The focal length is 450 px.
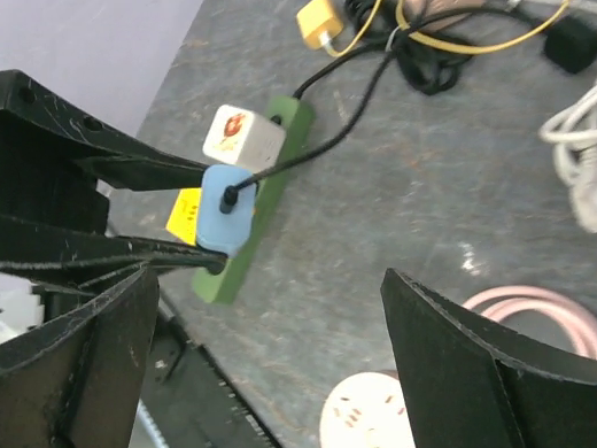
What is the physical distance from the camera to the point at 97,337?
94 mm

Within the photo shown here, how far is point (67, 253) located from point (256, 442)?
0.34 meters

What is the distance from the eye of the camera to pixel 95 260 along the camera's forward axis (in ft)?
0.68

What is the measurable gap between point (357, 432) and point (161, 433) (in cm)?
29.0

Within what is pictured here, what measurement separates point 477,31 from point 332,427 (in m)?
0.37

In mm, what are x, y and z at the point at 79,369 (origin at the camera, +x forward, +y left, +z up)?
(86, 43, -29)

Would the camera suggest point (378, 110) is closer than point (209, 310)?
Yes

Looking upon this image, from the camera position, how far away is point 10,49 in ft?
2.05

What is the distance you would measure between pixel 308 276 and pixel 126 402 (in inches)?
14.05

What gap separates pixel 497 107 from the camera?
0.39 metres

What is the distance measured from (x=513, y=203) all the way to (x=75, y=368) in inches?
13.91

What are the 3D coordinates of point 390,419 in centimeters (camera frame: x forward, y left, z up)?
(35.5, -7.2, -15.3)

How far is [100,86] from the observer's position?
2.391ft

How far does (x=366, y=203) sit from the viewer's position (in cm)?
44.3

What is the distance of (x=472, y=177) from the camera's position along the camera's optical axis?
386 mm

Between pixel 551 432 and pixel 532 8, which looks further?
pixel 532 8

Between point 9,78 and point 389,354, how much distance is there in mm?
343

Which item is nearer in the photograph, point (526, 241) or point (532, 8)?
point (526, 241)

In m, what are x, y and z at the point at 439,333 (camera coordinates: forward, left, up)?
(0.100, -0.031, -0.024)

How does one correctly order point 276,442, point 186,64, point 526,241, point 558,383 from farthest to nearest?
point 186,64 > point 276,442 > point 526,241 > point 558,383

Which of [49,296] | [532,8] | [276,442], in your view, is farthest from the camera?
[49,296]

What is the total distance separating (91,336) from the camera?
9.2 centimetres

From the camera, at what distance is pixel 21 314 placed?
1.536 ft
